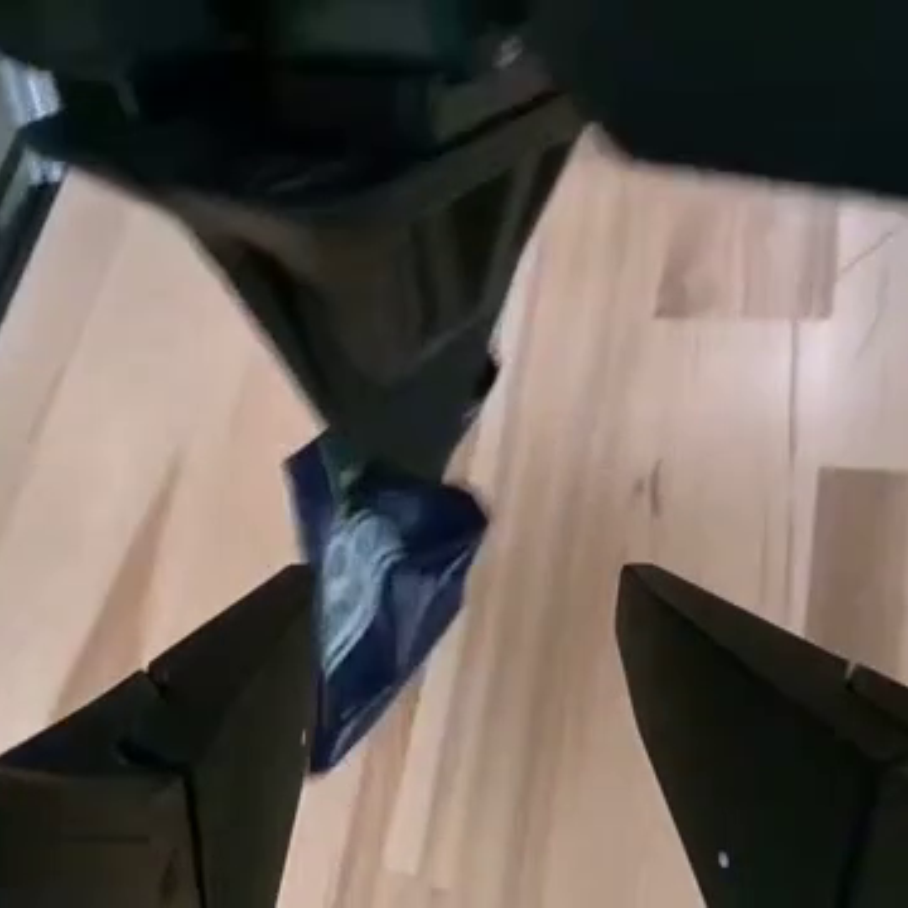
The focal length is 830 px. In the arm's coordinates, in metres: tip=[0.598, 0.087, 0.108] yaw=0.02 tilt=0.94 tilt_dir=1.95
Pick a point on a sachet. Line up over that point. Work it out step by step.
Sachet: pixel (387, 586)
Spot straight below the gripper: (638, 723)
Gap right in the image ≈ -0.022 m
Gap up in the image ≈ 0.008 m
Image right, in the arm's axes = (cos(yaw), sin(yaw)) = (cos(0.02), sin(0.02)) = (1.000, 0.020)
Image up, in the arm's axes = (-sin(yaw), cos(yaw)) = (-0.020, 1.000)
Move = gap right × image right + gap up × image up = -0.022 × (1.000, 0.020) + 0.008 × (-0.020, 1.000) = (-0.022, 0.008) m
Goal = tip + move = (0.598, 0.087) + (-0.022, 0.008) = (0.576, 0.095) m
Distance to move = √((-0.022)² + 0.008²) = 0.023 m
Already lined up (within 0.02 m)? 0.023 ≥ 0.02, so no
